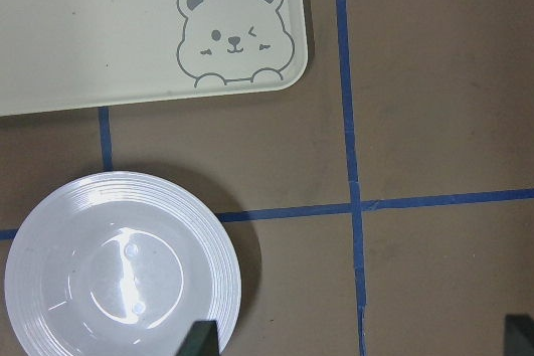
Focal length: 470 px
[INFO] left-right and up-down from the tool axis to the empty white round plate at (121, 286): 22 cm to the left, then 10 cm down
